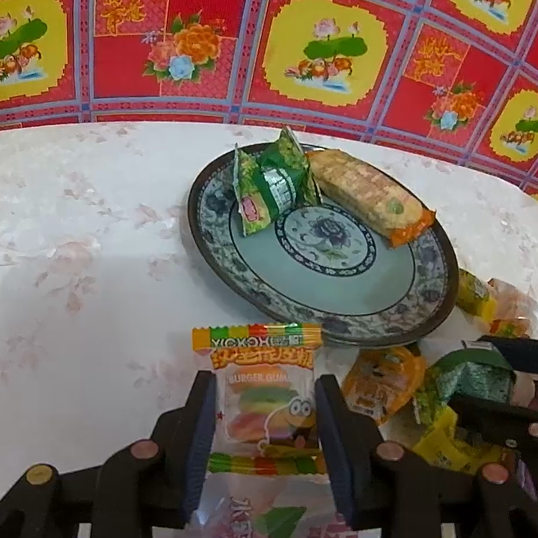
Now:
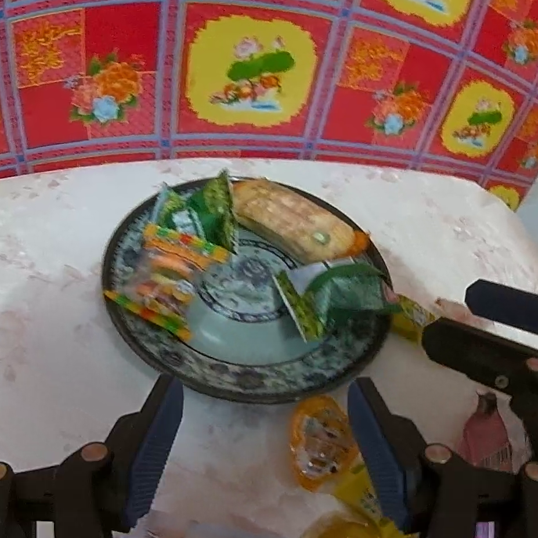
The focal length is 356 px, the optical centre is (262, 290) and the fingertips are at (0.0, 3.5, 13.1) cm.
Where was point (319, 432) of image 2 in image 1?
[399, 380]
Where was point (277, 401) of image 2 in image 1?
[361, 348]
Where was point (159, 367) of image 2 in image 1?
[249, 304]
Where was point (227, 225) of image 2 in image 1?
[310, 183]
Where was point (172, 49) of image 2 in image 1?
[254, 19]
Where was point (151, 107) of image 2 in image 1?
[227, 72]
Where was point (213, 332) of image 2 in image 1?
[296, 280]
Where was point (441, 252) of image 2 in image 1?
[491, 240]
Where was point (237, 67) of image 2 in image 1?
[313, 45]
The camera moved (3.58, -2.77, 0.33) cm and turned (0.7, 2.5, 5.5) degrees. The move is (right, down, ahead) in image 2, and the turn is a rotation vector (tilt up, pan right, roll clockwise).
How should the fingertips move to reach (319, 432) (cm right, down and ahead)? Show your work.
In image 1: (399, 380)
Lens distortion: too large to triangulate
Depth ≈ 15.1 cm
Right of the camera ≈ 2.6 cm
Down from the camera ≈ 6.5 cm
Offset = (right, down, depth) - fingertips = (2.6, 6.5, 15.1) - (0.0, 3.5, 13.1) = (2.6, 3.0, 2.0) cm
Between the fingers? no
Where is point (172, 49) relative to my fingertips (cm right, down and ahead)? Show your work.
In image 1: (254, 19)
Lens distortion: too large to triangulate
Depth ≈ 23.9 cm
Right of the camera ≈ -7.5 cm
Down from the camera ≈ -20.0 cm
Offset = (right, down, depth) - fingertips = (-7.5, -20.0, 23.9) - (0.0, 3.5, 13.1) = (-7.5, -23.5, 10.8) cm
Between the fingers? no
